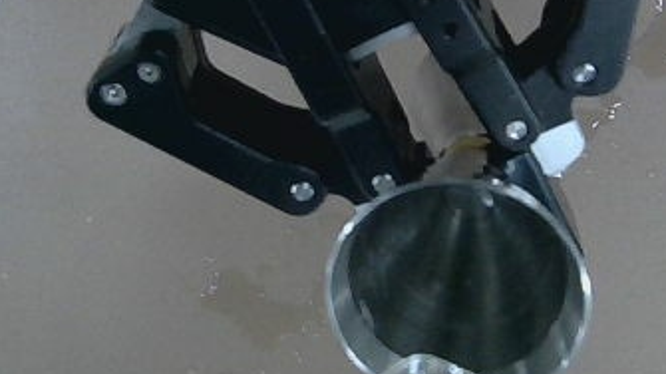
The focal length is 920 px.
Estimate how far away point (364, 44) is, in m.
0.199
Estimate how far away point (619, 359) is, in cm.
45.5
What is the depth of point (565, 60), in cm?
20.1
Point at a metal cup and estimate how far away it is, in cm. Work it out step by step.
Pixel: (456, 269)
Edges: (328, 263), (590, 296)
Span in pixels = √((590 - 328)² + (296 - 263)²) = 264 px
True span ≈ 5.9 cm
Distance = focal length · true span / span in pixels = 920 · 5.9 / 264 = 20.6 cm
